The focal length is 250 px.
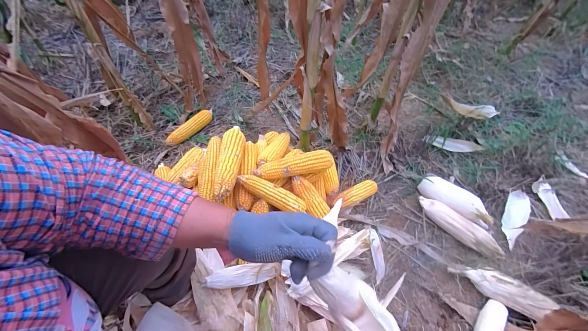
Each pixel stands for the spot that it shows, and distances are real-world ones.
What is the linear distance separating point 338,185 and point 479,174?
21.62 inches

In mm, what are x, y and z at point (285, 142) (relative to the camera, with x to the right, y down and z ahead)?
(-28, -75, 820)

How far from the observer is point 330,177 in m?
0.85

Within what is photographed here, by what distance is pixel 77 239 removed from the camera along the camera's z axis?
287 mm

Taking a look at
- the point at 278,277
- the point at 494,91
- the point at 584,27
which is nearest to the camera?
the point at 278,277

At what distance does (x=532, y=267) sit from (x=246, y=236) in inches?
35.13

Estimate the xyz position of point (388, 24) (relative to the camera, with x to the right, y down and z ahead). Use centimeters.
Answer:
(17.6, -26.3, 47.4)

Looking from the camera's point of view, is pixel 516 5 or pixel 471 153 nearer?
pixel 471 153

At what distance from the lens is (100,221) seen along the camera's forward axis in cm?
28.3

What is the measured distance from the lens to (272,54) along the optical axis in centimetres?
148.2

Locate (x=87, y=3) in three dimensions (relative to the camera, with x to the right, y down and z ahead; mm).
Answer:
(-605, -475, 747)

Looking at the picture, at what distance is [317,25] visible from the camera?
1.884 feet

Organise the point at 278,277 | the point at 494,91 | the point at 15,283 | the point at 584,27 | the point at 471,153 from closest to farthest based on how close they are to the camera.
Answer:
1. the point at 15,283
2. the point at 278,277
3. the point at 471,153
4. the point at 494,91
5. the point at 584,27

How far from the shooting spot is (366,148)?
102.6 centimetres

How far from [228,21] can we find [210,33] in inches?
23.10

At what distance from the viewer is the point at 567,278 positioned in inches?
30.85

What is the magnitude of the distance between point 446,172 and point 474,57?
84.6cm

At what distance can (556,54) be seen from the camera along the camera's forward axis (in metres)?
1.50

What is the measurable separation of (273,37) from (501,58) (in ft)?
4.15

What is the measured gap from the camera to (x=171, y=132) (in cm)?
104.0

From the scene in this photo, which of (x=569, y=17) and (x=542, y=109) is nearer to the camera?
(x=542, y=109)

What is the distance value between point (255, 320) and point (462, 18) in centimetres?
205.4

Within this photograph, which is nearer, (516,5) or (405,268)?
(405,268)
